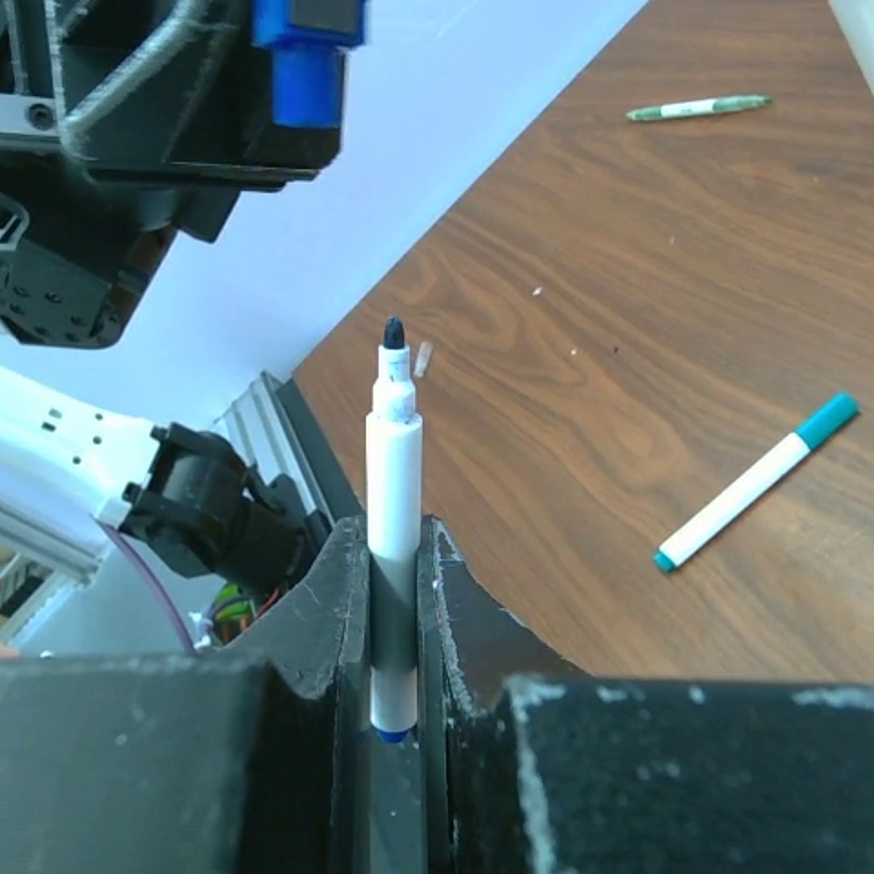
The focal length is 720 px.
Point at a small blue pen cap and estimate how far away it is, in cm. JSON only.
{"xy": [843, 408], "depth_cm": 34.4}
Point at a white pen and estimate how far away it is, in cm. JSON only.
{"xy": [394, 419], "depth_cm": 11.3}
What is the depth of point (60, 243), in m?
0.266
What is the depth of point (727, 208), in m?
0.480
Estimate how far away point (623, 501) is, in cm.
40.8
